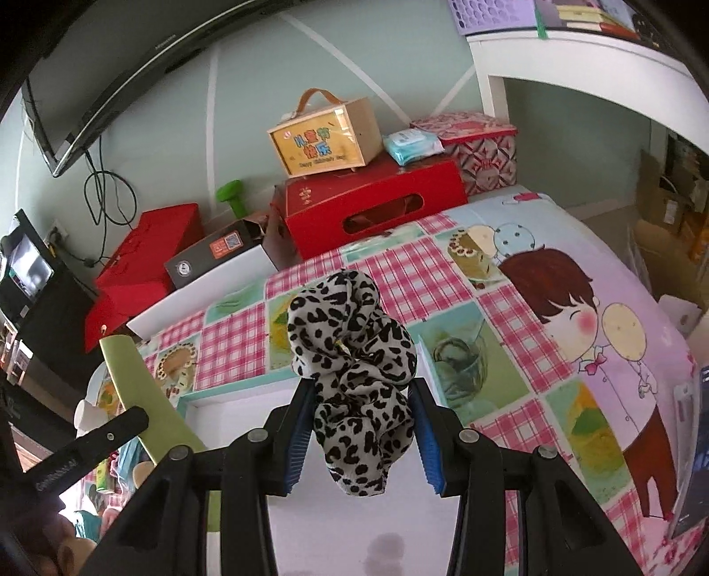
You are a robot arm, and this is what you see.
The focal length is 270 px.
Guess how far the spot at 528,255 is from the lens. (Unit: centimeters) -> around 26.8 centimeters
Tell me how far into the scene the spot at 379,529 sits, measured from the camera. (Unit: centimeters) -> around 15.6 centimeters
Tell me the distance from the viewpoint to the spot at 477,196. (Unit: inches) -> around 20.2 inches
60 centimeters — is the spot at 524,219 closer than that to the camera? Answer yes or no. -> yes
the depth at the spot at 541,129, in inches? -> around 21.8 inches
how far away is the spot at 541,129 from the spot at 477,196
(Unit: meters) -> around 0.439 meters
